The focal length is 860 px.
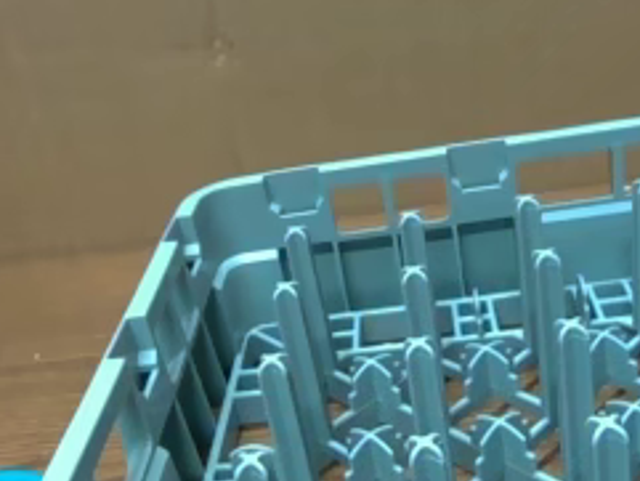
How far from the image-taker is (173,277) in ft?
1.254

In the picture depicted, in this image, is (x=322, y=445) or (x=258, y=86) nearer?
(x=322, y=445)

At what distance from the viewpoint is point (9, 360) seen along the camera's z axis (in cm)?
54.3

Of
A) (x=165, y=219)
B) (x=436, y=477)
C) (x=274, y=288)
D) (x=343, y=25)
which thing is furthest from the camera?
(x=165, y=219)

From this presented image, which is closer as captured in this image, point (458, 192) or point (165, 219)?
point (458, 192)

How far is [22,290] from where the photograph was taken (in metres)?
0.632

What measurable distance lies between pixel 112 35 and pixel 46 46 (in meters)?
0.049

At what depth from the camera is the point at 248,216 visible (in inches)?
17.93

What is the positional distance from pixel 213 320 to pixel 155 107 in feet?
0.743

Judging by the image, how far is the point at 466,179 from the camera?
43.7cm

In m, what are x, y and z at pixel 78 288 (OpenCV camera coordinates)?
(-0.173, 0.034, 0.619)

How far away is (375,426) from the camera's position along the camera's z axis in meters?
0.423

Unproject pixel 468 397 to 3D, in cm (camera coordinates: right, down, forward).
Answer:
(7.2, 7.5, 41.3)

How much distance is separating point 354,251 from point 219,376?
3.92 inches

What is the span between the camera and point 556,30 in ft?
1.854

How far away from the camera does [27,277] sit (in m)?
0.656

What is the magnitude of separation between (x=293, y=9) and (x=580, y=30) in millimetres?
190
